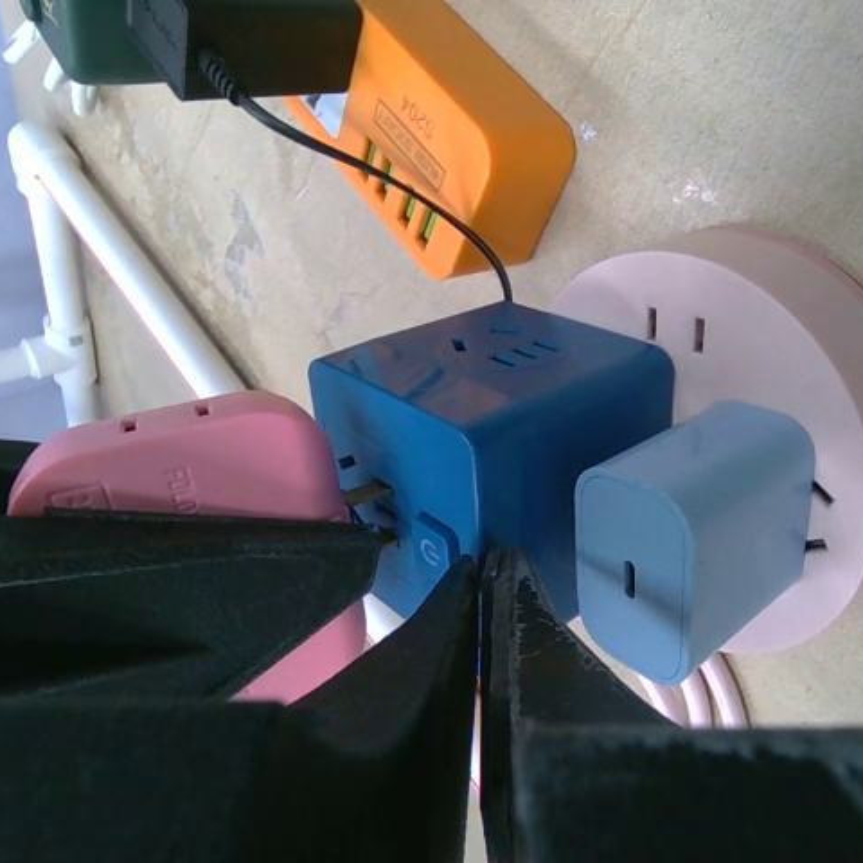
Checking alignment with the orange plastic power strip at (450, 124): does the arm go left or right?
I'd say left.
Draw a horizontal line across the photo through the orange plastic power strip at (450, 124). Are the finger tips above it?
No.
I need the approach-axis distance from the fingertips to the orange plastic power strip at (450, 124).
0.110m ahead.
